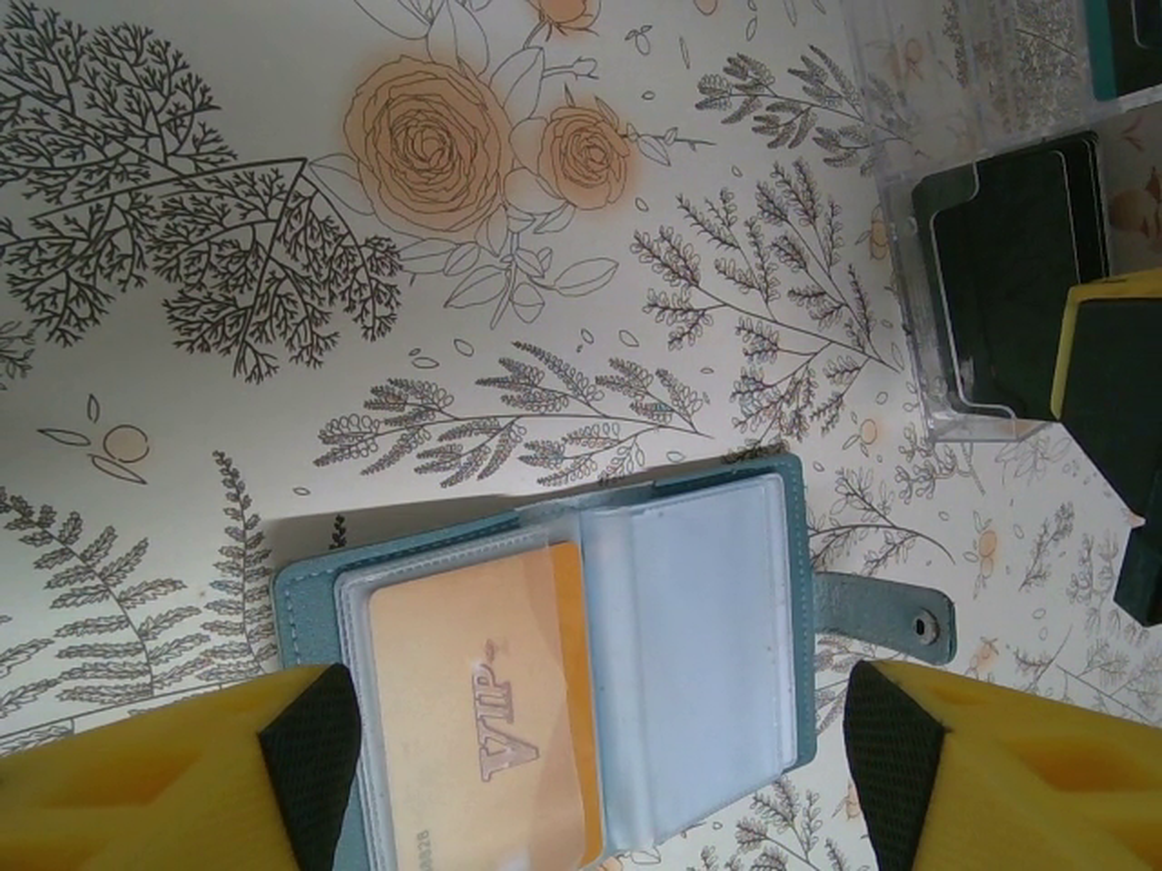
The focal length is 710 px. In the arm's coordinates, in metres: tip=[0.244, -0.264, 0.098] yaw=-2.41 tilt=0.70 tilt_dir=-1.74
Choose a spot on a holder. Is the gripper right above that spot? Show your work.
Holder: pixel (709, 654)
Going straight down, the gripper lands at: (420, 586)
Error right in the image ≈ 0.084 m
Error up in the image ≈ -0.032 m
Image right, in the arm's axes = (cos(yaw), sin(yaw)) = (cos(-2.41), sin(-2.41)) = (-0.744, -0.668)
Image up, in the arm's axes = (-sin(yaw), cos(yaw)) = (0.668, -0.744)
Move = error right × image right + error up × image up = 0.084 × (-0.744, -0.668) + (-0.032) × (0.668, -0.744) = (-0.084, -0.032) m
Goal = tip + move = (0.244, -0.264) + (-0.084, -0.032) = (0.160, -0.296) m
Distance to move = √((-0.084)² + (-0.032)²) = 0.090 m
Lined up (within 0.02 m)? 0.090 ≥ 0.02, so no
